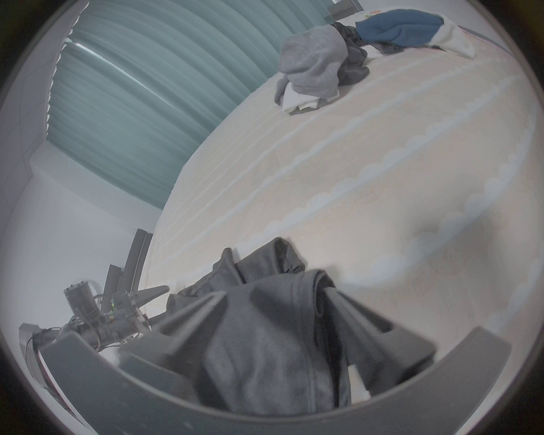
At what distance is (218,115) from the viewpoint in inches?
46.97

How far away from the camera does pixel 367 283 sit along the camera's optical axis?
85mm

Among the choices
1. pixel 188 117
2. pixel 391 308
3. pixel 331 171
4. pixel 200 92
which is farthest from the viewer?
pixel 188 117

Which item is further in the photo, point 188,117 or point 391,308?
point 188,117

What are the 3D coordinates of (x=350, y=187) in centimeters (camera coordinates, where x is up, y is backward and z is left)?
(2.8, -12.3, -7.1)

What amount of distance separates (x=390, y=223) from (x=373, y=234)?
0.016 m

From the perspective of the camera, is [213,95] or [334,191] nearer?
[334,191]

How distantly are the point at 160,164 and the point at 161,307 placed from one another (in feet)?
6.177

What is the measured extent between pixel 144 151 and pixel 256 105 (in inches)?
67.63

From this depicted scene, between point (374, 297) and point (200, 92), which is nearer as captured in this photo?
point (374, 297)

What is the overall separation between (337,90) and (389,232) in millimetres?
232

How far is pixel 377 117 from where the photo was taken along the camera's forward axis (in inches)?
5.09

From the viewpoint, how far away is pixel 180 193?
26.70 inches

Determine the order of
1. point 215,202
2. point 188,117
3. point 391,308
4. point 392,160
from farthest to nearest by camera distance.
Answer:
1. point 188,117
2. point 215,202
3. point 392,160
4. point 391,308

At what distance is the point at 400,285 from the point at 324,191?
0.102m

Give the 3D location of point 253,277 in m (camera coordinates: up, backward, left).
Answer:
(-0.064, -0.150, 0.020)

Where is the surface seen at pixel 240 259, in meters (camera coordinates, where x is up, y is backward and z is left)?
(-0.051, -0.175, 0.038)

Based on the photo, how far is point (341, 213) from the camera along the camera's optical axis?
11.9 cm

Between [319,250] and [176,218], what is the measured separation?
555mm

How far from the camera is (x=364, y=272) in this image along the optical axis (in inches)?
3.52

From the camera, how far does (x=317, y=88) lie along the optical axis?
0.177 meters

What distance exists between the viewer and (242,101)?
3.647 ft

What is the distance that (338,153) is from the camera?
14.7 cm
